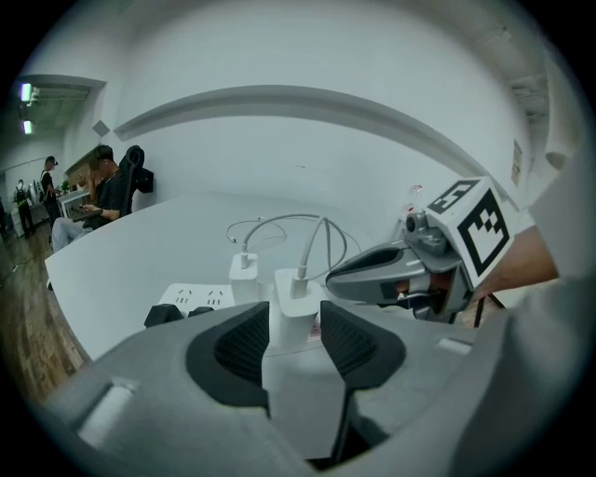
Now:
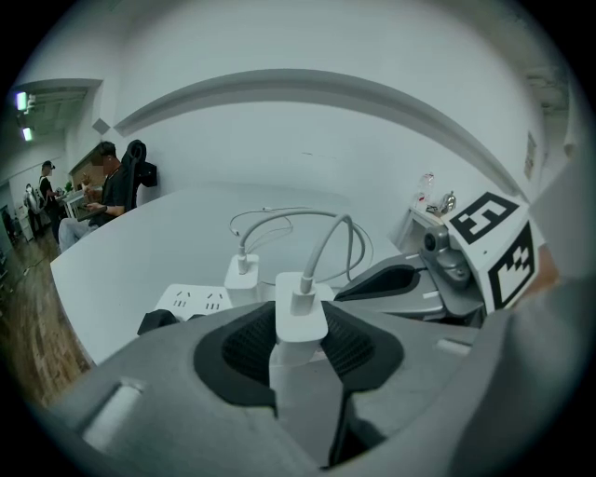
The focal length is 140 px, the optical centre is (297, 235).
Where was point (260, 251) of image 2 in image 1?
[258, 253]
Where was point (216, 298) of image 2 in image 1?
[217, 295]
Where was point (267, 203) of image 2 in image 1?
[262, 213]
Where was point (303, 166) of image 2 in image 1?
[296, 178]
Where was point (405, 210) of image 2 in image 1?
[395, 220]
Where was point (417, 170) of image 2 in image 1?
[406, 182]
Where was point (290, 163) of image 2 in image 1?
[284, 175]
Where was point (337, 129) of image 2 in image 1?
[330, 144]
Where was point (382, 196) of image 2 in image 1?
[372, 207]
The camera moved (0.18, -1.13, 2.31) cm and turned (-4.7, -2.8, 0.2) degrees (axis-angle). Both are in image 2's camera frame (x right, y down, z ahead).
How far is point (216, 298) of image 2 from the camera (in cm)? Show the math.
In image 1: (217, 295)
Lens distortion: too large to triangulate
Depth by eye ~ 14.9 cm
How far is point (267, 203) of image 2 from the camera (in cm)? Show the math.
In image 1: (262, 213)
Lens distortion: small
With the camera's turn undone = (262, 213) rotated by (4.7, 2.8, -0.2) degrees = (269, 201)
Shift in x = 269 - 267 = 2 px, too small to triangulate
Depth by eye ~ 57.7 cm
